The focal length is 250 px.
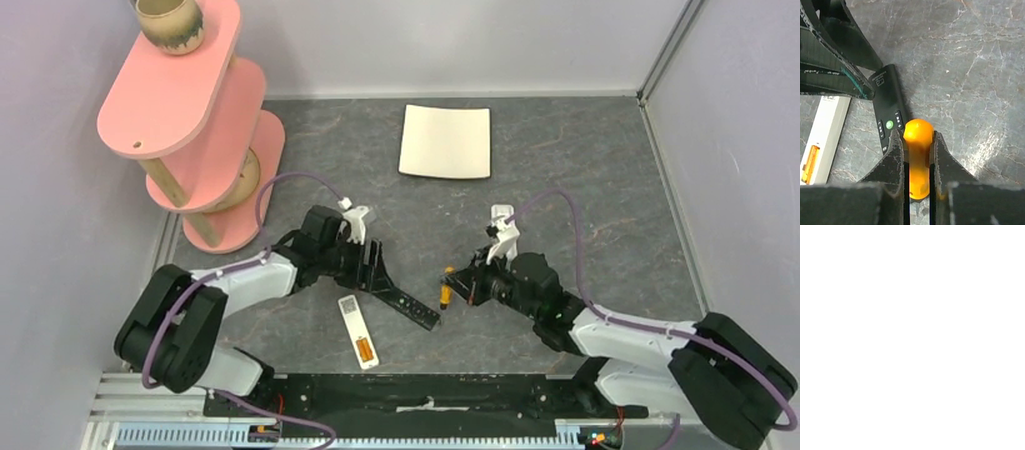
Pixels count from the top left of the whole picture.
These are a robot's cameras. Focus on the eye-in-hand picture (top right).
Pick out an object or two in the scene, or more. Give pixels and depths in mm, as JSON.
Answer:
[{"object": "battery", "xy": [919, 139], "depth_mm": 124}]

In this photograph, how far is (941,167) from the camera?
97 mm

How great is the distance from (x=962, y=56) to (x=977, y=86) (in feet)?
0.12

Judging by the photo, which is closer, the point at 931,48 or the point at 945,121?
the point at 945,121

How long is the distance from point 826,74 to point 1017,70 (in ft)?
0.56

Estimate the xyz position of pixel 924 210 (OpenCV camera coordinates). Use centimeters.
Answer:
(1.1, 9.0, 22.5)

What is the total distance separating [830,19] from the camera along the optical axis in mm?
267

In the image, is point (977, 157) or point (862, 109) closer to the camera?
point (977, 157)

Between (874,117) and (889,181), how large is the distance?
21.0cm

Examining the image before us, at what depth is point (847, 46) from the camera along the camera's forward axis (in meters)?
0.28

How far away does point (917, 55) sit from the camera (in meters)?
0.28

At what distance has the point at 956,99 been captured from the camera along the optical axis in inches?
9.26

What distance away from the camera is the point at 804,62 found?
21.8 cm

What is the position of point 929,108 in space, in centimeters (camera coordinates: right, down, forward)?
(1.7, -0.4, 25.0)

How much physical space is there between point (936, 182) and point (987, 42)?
0.18 m

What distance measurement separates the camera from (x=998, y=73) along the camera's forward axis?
8.57 inches

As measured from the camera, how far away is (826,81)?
229 mm

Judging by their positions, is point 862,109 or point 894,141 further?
point 862,109
